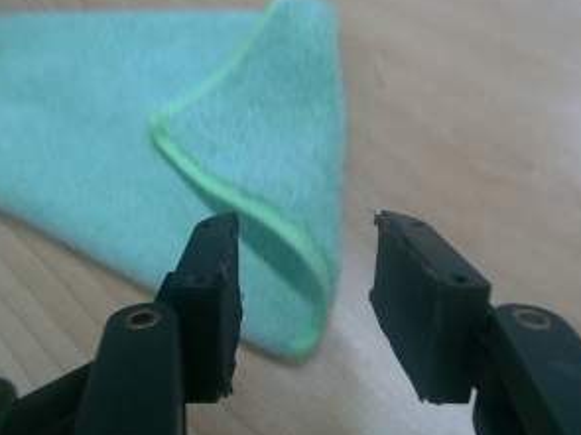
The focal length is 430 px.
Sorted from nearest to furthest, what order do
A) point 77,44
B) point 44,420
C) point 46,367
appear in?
point 44,420 < point 46,367 < point 77,44

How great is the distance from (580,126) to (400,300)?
15.9cm

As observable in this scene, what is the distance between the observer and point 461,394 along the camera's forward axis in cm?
7.6

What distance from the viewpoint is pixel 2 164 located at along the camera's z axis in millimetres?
179

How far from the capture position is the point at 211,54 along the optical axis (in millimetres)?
205

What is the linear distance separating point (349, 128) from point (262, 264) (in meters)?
0.076

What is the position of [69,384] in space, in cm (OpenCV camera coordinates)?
(-3.3, 2.5, 6.1)

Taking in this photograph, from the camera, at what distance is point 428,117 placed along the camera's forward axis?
0.651 feet

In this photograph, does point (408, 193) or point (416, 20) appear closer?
point (408, 193)

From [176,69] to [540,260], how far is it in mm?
175

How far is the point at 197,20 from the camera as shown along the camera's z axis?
0.719 feet

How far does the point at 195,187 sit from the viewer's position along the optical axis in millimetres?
167

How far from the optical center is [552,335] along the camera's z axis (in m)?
0.065

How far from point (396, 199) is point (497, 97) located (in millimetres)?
75

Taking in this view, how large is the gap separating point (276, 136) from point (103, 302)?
9.4 centimetres

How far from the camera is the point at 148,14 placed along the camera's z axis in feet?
0.731

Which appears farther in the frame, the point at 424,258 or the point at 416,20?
the point at 416,20

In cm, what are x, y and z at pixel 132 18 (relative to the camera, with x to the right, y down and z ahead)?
(-8.1, -10.3, 21.7)

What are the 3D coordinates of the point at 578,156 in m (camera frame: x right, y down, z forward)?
(0.122, -0.026, 0.187)

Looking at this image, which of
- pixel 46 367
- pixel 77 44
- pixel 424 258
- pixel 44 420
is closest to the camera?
pixel 44 420

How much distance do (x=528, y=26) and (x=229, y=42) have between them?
153 millimetres

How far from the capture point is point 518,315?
7.0 cm

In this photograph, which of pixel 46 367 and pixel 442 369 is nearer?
pixel 442 369
